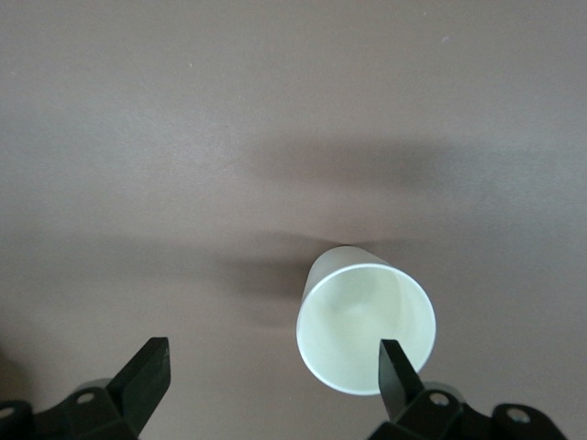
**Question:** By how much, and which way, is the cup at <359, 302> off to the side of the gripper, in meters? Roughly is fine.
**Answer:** Right: 0.06 meters

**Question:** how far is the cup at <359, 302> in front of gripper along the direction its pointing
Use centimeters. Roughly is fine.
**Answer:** 11 centimeters

